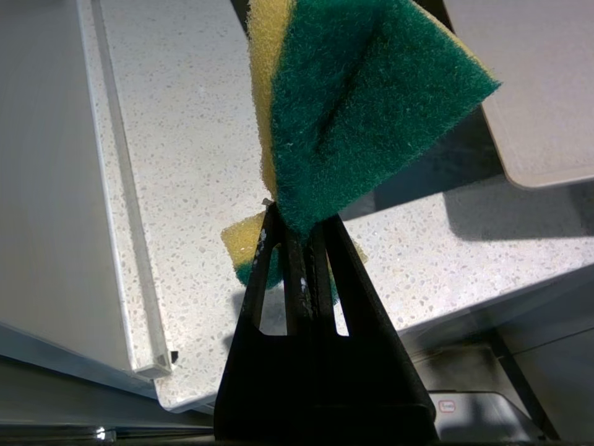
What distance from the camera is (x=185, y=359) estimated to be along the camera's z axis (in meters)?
0.298

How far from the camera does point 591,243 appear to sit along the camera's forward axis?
0.356m

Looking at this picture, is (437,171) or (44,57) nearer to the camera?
(44,57)

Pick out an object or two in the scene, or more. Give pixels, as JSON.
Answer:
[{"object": "yellow-and-green sponge", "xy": [351, 105]}]

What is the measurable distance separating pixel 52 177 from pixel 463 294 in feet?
1.019

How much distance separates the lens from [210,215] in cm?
35.4

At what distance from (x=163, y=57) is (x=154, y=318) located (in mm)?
309

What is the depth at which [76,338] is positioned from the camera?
0.674ft

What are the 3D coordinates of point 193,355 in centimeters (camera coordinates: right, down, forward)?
(-8.0, 10.1, 30.0)

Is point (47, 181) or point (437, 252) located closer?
point (47, 181)

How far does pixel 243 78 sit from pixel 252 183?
0.137 metres

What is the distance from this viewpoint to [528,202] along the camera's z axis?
1.224 ft

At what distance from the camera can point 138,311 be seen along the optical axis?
11.12 inches

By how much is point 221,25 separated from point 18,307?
0.426m

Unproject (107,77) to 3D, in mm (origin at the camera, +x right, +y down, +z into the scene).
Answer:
(-195, -150, 398)

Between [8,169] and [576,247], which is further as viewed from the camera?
[576,247]

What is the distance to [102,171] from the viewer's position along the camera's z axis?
32.3cm

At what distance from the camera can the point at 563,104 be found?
0.279 m
